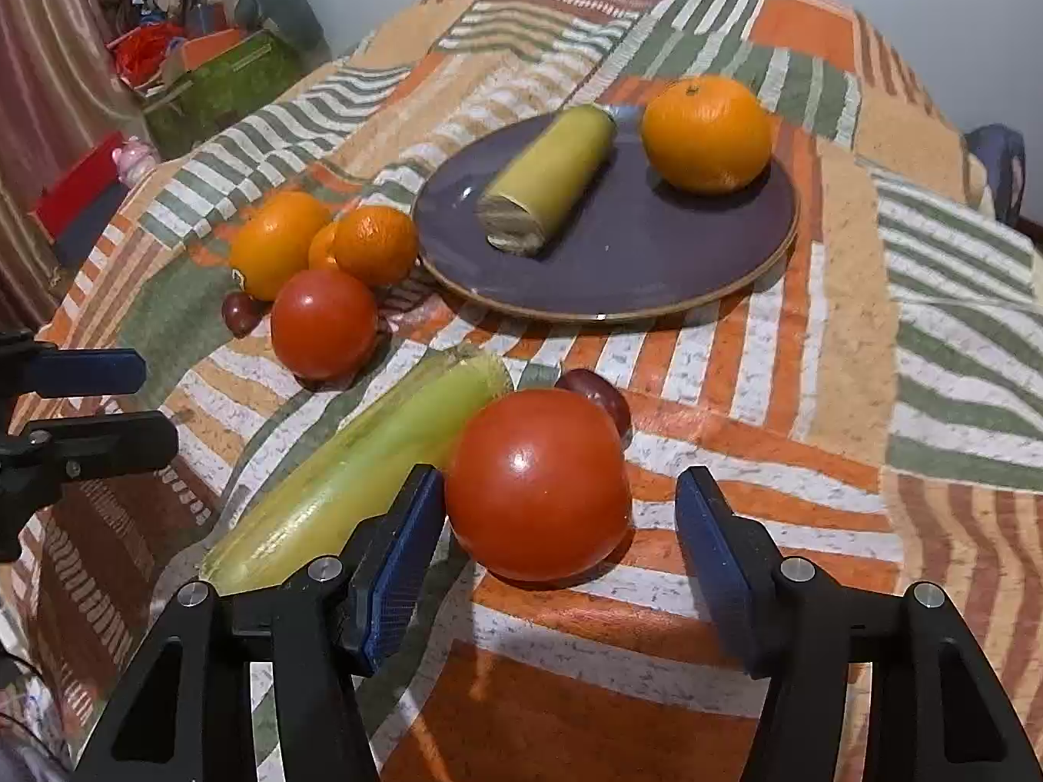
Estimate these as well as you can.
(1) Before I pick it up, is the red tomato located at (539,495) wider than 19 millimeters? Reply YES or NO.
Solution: YES
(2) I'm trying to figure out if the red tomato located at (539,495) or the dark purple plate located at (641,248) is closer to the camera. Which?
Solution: Between the red tomato located at (539,495) and the dark purple plate located at (641,248), the one that comes first in depth is the red tomato.
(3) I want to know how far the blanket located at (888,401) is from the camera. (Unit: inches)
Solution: In this image, the depth of the blanket located at (888,401) is roughly 5.8 inches.
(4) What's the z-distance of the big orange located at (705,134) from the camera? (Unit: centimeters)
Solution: The big orange located at (705,134) appears at a camera distance of 19.2 centimeters.
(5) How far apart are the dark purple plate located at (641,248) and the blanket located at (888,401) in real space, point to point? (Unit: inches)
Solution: The dark purple plate located at (641,248) and the blanket located at (888,401) sit about 4.9 inches from each other.
